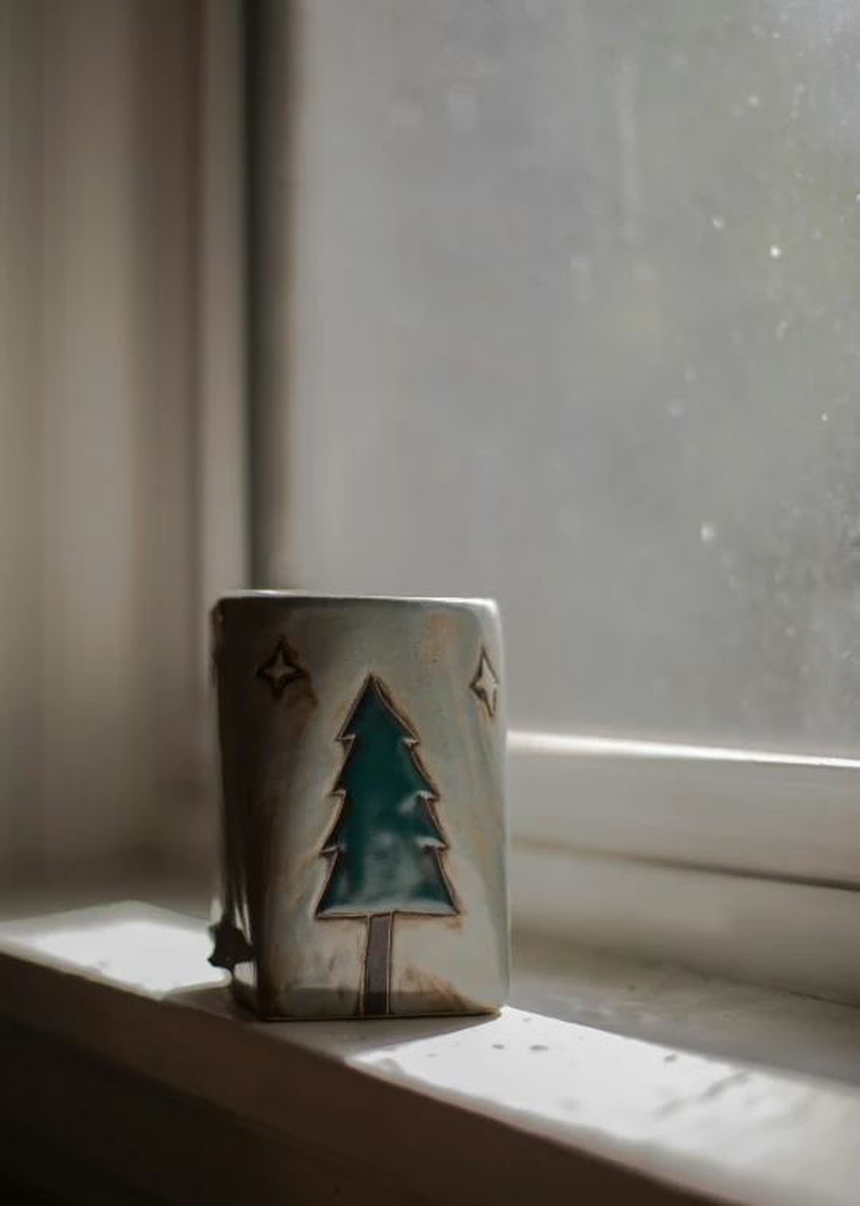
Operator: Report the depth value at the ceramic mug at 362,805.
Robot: about 0.450 m
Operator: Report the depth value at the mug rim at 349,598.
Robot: about 0.454 m
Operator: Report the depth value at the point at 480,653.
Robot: about 0.461 m
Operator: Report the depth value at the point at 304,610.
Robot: about 0.452 m
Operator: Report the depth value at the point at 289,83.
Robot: about 0.663 m
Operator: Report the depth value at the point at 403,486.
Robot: about 0.624 m
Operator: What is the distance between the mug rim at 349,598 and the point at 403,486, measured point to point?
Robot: about 0.175 m
